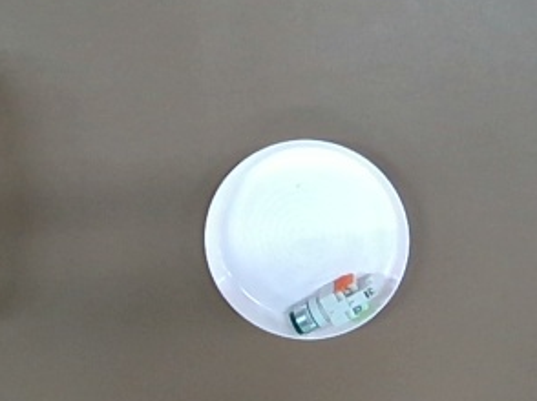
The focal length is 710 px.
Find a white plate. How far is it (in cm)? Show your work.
Location: (304, 215)
Opposite edges: (205, 240), (408, 240)
Size in pixels = 408 - 205 = 203 px
Physical size ~ 18.4 cm
Distance from the camera = focal length * physical size / size in pixels = 710 * 18.4 / 203 = 64.4 cm
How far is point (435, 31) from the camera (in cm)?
62.0
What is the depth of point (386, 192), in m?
0.63
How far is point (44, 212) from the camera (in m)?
0.66
